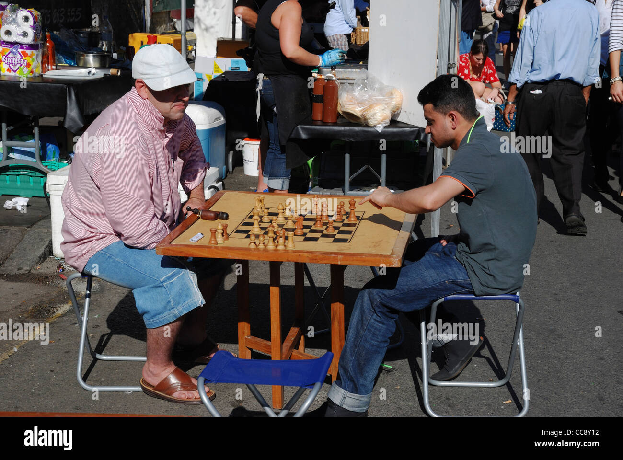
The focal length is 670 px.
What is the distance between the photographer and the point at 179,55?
11.0 feet

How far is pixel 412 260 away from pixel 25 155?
4.33 m

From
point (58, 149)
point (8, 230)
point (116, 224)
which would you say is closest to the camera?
point (116, 224)

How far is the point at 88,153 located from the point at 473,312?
262 centimetres

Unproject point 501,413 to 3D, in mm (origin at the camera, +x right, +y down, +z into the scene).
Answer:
(949, 918, 3352)

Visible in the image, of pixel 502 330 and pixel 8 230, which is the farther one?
pixel 8 230

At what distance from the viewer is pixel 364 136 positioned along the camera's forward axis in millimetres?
5328

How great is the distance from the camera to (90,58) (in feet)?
21.9

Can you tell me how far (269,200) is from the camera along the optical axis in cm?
379

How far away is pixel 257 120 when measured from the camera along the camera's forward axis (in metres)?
6.59

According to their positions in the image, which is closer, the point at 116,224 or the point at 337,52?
the point at 116,224

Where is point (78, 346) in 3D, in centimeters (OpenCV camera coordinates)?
(-137, 69, 395)

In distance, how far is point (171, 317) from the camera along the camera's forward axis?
3207 mm

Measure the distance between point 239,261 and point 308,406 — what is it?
1.20m

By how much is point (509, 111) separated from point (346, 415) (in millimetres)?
3892

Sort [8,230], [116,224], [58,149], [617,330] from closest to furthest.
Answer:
[116,224] → [617,330] → [8,230] → [58,149]

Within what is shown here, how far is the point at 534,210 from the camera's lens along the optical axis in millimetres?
3166

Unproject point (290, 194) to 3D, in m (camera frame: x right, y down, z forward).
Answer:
(-0.12, -0.20, 3.88)

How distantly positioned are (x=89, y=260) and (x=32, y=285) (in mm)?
1704

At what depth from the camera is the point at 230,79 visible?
23.9 ft

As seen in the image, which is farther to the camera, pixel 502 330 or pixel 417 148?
pixel 417 148

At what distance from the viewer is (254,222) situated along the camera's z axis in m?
3.24

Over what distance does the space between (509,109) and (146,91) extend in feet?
12.5
